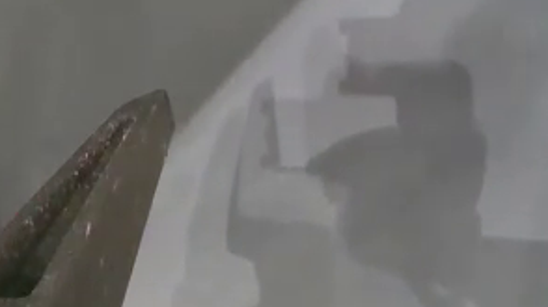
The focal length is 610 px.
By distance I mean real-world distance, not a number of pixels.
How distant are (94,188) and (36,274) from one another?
16 mm

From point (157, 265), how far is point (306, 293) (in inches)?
2.36

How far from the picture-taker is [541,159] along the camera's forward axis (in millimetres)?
156

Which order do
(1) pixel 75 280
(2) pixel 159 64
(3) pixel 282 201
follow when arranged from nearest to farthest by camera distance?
1. (1) pixel 75 280
2. (3) pixel 282 201
3. (2) pixel 159 64

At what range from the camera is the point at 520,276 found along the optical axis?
6.06 inches

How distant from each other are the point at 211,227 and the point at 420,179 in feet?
0.247

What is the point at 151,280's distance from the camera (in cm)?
22.0

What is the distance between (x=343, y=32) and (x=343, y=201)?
0.055 metres

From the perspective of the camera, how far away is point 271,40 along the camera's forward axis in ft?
0.685

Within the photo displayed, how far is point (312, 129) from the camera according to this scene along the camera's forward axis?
0.195 m

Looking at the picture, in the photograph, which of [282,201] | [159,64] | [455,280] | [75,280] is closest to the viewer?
[75,280]

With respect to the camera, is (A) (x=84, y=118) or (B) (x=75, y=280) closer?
(B) (x=75, y=280)

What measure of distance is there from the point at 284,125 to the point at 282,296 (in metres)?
0.055

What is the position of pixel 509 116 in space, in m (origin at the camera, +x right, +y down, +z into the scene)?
(0.066, -0.010, 0.162)

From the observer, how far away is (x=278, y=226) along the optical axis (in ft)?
0.644

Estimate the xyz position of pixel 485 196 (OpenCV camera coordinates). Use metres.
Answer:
(0.059, 0.012, 0.162)

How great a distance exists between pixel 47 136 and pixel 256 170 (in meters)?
0.101

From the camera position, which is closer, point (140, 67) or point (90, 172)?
point (90, 172)

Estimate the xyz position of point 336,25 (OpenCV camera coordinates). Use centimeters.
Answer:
(2.1, -4.2, 19.6)

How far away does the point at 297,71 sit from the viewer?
7.93 inches

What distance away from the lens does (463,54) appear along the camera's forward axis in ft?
0.563

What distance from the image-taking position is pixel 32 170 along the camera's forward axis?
26.0 centimetres

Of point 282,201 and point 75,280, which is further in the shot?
point 282,201
